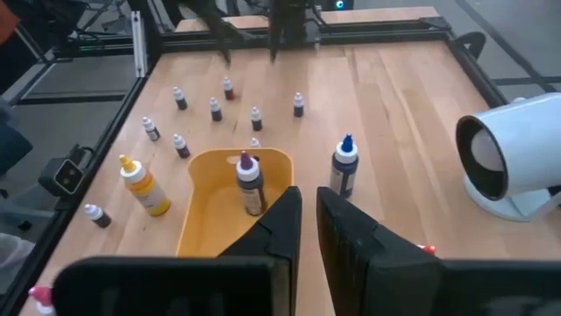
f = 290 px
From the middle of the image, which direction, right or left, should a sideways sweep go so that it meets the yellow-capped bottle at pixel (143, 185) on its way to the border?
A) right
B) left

B

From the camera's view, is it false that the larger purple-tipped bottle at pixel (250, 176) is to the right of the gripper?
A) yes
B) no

A

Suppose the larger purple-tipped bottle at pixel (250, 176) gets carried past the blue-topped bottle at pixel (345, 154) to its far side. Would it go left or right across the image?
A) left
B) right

B

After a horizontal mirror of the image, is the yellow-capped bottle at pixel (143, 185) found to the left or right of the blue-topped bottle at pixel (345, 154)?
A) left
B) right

B

